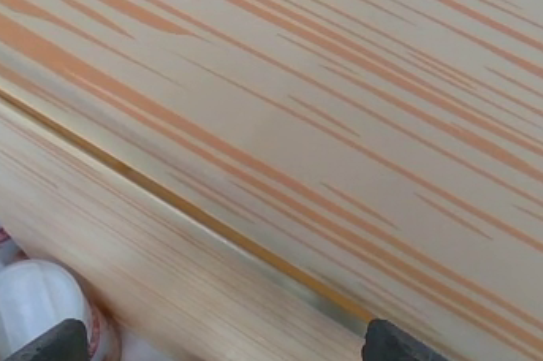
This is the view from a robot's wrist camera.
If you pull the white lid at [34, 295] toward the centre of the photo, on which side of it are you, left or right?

Right.

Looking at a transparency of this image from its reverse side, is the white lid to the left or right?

Right.

